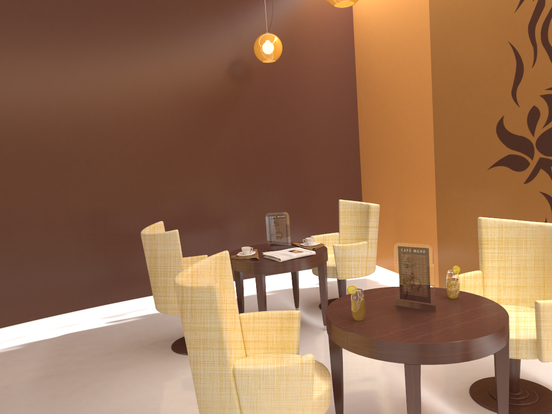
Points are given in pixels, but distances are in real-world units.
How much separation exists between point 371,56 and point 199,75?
1.98 metres

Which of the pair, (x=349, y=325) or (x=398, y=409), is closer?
(x=349, y=325)

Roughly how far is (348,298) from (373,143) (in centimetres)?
335

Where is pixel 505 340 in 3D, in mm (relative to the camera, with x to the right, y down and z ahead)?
(1024, 596, 2128)

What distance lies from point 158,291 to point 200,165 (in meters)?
2.01

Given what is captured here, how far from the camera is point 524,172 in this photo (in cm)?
357

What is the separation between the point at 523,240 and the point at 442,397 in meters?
1.09

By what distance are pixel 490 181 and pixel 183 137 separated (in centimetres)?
313

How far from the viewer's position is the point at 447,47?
426 cm

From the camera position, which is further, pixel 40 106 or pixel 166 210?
pixel 166 210

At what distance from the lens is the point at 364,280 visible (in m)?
5.60

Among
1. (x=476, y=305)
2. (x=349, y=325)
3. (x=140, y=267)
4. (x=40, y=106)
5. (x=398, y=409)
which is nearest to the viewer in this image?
(x=349, y=325)

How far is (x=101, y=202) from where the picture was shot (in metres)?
4.89

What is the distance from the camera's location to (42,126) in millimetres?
4566

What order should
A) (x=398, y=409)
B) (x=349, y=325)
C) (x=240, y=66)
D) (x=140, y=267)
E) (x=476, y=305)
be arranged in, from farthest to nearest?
(x=240, y=66) > (x=140, y=267) > (x=398, y=409) > (x=476, y=305) > (x=349, y=325)

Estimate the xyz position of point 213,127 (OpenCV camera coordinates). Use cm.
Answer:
(-71, -89, 537)

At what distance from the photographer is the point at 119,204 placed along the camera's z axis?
16.3 ft

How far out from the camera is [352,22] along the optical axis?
19.2 ft

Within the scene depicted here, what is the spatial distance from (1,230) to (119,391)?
2.14 meters

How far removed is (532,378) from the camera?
300 centimetres

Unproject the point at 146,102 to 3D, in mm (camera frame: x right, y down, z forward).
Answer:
(-1369, -1108, 5050)

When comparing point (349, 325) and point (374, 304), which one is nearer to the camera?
point (349, 325)

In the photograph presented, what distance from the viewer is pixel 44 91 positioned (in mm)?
4559
